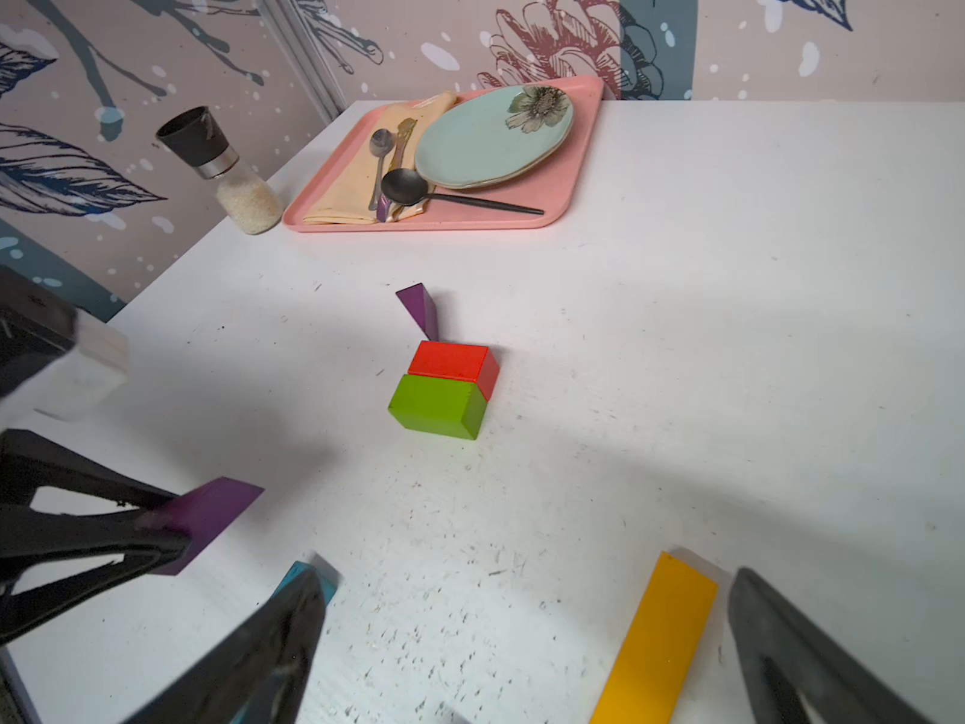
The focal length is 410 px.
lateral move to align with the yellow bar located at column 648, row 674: 55 mm to the right
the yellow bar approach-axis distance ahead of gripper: 45 mm
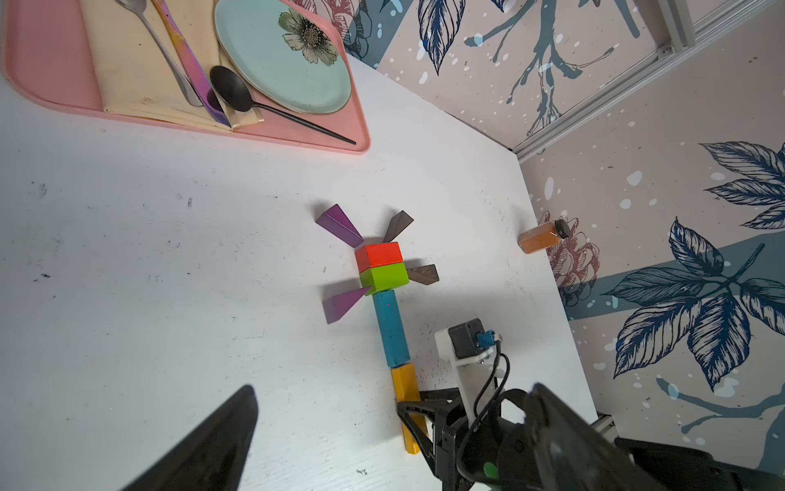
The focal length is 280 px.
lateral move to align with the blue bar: 3 mm to the left
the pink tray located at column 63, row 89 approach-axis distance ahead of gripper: 222 mm
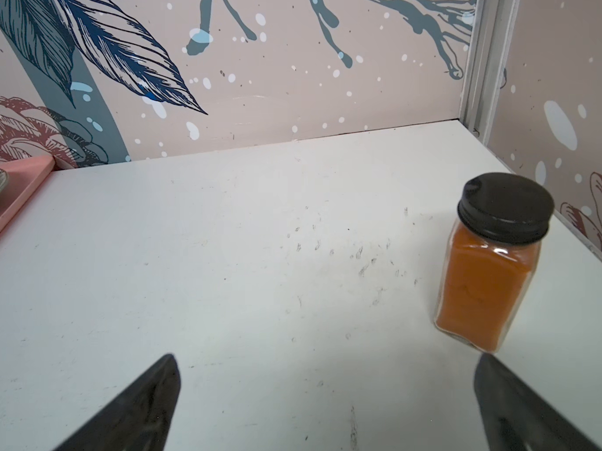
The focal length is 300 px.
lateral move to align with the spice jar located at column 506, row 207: 90 mm to the right
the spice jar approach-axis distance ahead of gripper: 70 mm
